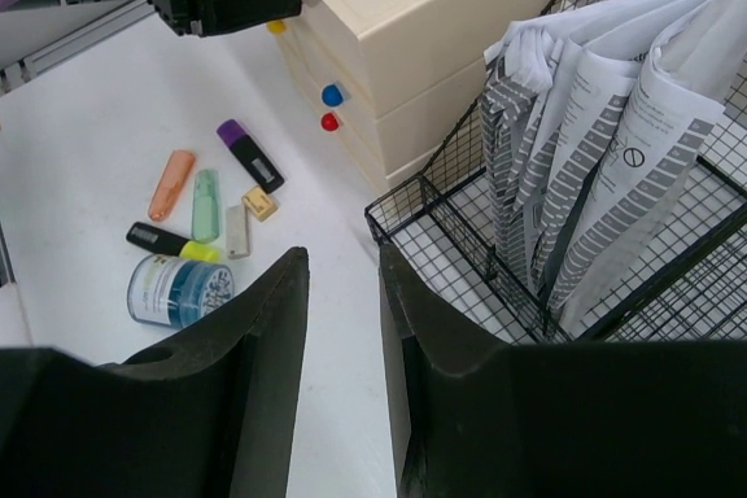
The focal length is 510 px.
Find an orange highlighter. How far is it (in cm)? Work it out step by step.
Pixel: (182, 161)
Edges: (154, 219), (186, 151)
Size in pixels = √((186 − 154)² + (219 − 151)²) = 75 px
True size ≈ 8.2 cm
Distance from the camera = focal length × true size ÷ size in pixels = 510 × 8.2 ÷ 75 = 55.8 cm
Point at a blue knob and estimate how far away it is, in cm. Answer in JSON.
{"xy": [331, 96], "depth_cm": 43.1}
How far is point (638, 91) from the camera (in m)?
0.247
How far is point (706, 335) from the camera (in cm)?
40.9
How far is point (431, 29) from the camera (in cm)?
32.3
